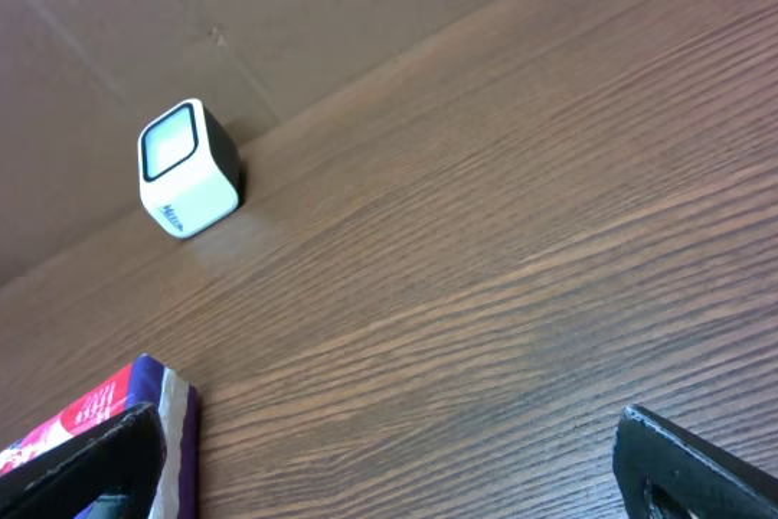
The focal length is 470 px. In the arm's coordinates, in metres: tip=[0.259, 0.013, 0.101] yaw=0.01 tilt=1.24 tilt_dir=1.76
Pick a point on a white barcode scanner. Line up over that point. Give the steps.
White barcode scanner: at (190, 166)
Spot straight below the gripper: below the image
Offset right in the image ~ -0.252 m
Offset up in the image ~ 0.340 m
Image right, in the arm's axes = (cos(yaw), sin(yaw)) = (cos(0.01), sin(0.01)) = (1.000, 0.010)
Image up, in the arm's axes = (-sin(yaw), cos(yaw)) = (-0.010, 1.000)
Move = offset right * image right + offset up * image up = -0.252 * (1.000, 0.010) + 0.340 * (-0.010, 1.000) = (-0.255, 0.337) m
Target = tip + move = (0.259, 0.013) + (-0.255, 0.337) = (0.004, 0.350) m
Distance to move = sqrt((-0.255)**2 + 0.337**2) = 0.423 m
Lined up before moving (within 0.02 m)? 0.423 >= 0.02, so no
